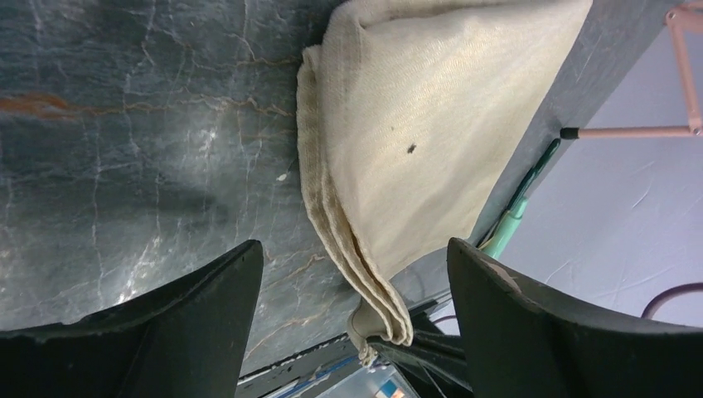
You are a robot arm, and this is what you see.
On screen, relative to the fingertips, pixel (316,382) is lower.
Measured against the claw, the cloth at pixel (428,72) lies right.
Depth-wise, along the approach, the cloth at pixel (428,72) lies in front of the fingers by 0.059 meters.
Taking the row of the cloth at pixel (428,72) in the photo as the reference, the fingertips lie below it.
